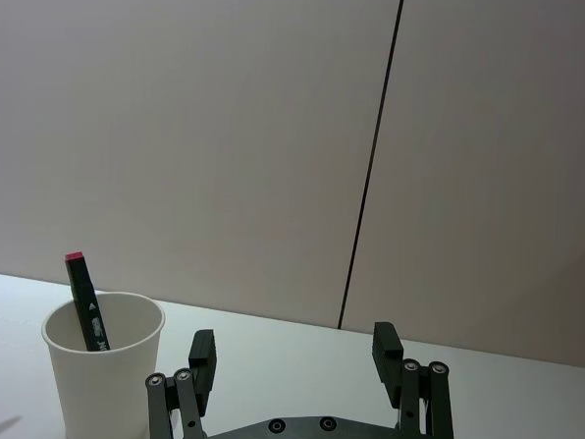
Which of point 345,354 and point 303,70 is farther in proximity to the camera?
point 345,354

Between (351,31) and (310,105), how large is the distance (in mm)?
90

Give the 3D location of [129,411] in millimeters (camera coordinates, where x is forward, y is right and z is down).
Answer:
(296, -128, 151)

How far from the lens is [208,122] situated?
0.47 meters

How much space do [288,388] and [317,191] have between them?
23.2 cm

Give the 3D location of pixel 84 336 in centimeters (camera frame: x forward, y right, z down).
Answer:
(31.3, -17.2, 9.7)

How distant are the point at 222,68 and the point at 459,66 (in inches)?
10.51

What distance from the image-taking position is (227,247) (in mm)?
516

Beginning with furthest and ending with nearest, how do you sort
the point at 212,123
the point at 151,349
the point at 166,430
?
1. the point at 212,123
2. the point at 151,349
3. the point at 166,430

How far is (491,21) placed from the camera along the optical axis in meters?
0.41

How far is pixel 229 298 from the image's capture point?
0.54m

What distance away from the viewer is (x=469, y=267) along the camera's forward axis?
0.49 metres

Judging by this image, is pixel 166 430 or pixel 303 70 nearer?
pixel 166 430

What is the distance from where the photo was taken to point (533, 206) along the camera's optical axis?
0.46m

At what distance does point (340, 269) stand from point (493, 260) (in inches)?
7.54

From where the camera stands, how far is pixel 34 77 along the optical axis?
46.6cm

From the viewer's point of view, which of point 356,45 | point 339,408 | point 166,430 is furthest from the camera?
point 356,45

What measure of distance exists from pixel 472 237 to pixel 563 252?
0.11 m

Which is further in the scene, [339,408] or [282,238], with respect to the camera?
[282,238]

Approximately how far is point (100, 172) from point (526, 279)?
563mm

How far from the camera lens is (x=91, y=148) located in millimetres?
490

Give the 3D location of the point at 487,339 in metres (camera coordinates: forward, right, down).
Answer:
(0.521, 0.262, 0.162)

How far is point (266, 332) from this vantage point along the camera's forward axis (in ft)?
1.67
